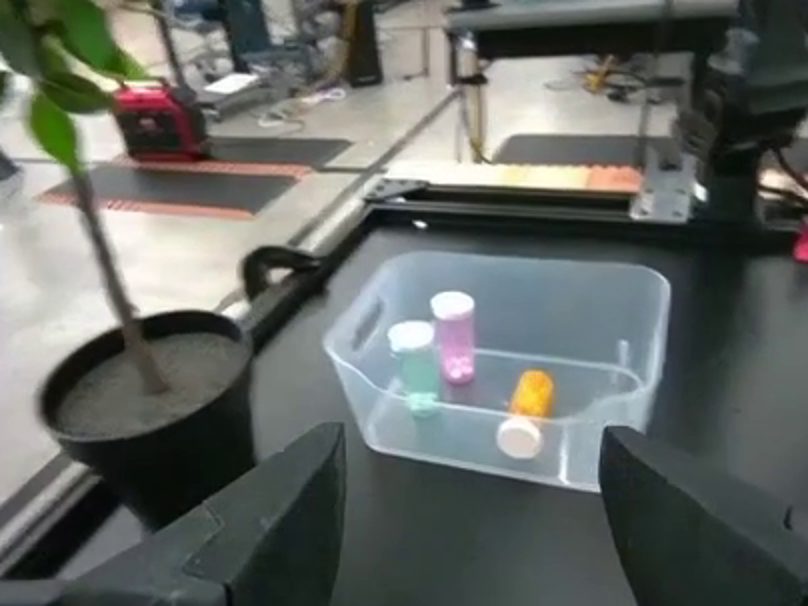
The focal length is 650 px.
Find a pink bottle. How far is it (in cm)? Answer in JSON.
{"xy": [455, 341], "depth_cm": 45.4}
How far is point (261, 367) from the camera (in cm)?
52.6
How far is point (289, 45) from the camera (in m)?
4.178
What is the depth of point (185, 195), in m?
3.125
